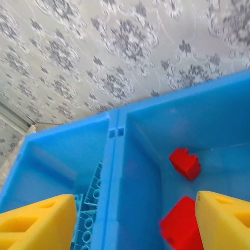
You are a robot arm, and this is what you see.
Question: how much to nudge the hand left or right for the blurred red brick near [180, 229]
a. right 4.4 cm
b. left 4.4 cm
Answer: a.

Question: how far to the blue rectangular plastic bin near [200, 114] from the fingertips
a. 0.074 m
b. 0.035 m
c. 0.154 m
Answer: c.

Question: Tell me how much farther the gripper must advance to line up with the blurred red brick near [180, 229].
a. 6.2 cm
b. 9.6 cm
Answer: a.

